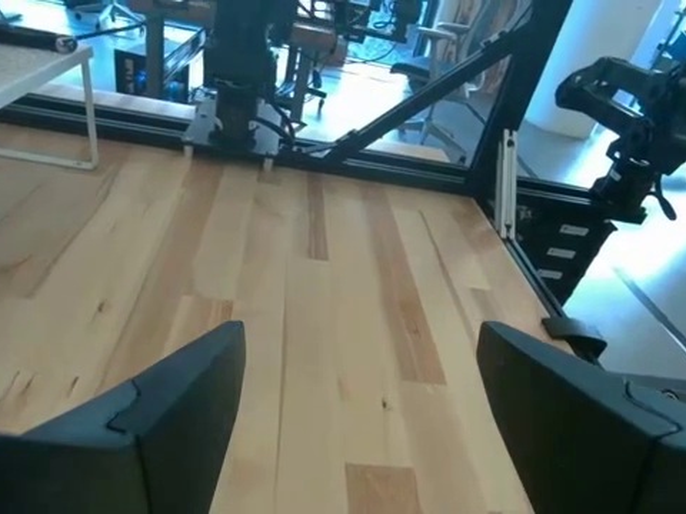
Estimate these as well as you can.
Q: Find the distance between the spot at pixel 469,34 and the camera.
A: About 313.2 centimetres from the camera.
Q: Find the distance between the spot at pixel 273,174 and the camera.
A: About 62.2 centimetres from the camera.
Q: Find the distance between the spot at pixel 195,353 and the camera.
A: About 8.4 centimetres from the camera.
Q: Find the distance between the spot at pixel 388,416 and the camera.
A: About 33.2 centimetres from the camera.
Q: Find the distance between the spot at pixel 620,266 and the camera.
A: About 253.5 centimetres from the camera.
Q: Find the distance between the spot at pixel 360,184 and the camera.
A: About 65.3 centimetres from the camera.
